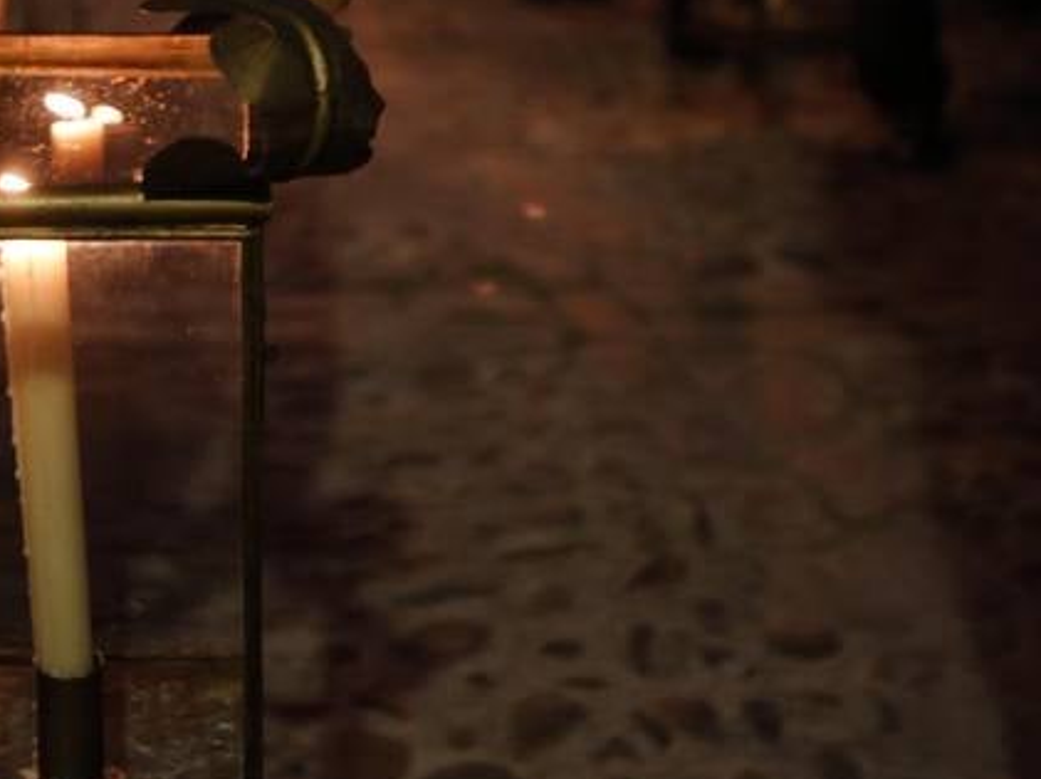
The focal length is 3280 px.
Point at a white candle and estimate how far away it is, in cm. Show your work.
Pixel: (45, 446)
Endpoints: (16, 174), (65, 678)
Apparent size = √((65 - 16)² + (678 - 174)²) = 506 px
Physical size ≈ 22.7 cm
Depth = focal length × physical size / apparent size = 3280 × 22.7 / 506 = 147.1 cm
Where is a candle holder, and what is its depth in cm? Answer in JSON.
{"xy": [48, 384], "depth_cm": 145.5}
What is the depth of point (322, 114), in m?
1.331
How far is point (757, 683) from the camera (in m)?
2.270
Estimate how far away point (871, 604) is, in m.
2.401
